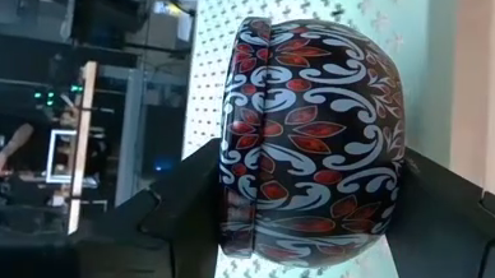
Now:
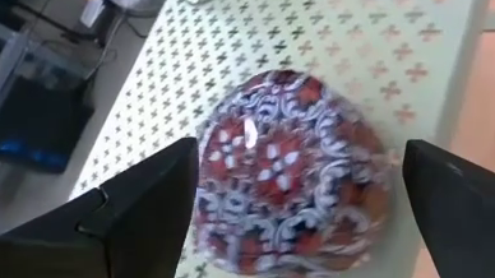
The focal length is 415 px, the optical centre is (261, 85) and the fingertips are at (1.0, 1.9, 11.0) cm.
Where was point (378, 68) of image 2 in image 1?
[365, 0]
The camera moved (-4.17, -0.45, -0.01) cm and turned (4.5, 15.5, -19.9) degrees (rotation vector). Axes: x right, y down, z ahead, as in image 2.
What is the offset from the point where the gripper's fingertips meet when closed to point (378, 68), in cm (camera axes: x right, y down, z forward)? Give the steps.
Same point in image 1: (365, 0)
Lens distortion: small
Without the rotation = (365, 0) rotated by (-4.5, -15.5, 19.9) degrees = (268, 55)
Parallax in x = 268 - 378 = -110 px
Pixels from centre = 268 - 261 = 7 px
Depth = (focal length × move right - pixels from centre × move ahead) / parallax = (415 × (-4.17) - 7 × (-0.01)) / (-110) = (-1730.55 - (-0.07)) / (-110) = -1730.48 / (-110) = 15.7 cm
Right of the camera = (x - centre x) × depth / focal length = (378 - 261) × 15.7 / 415 = 4.4 cm
Down from the camera = (y - centre y) × depth / focal length = (68 - 85) × 15.7 / 415 = -0.6 cm
Offset = (right, down, depth) - fingertips = (4.4, -0.6, 15.7) - (1.0, 1.9, 11.0) = (3.4, -2.5, 4.7) cm
Between the fingers? no
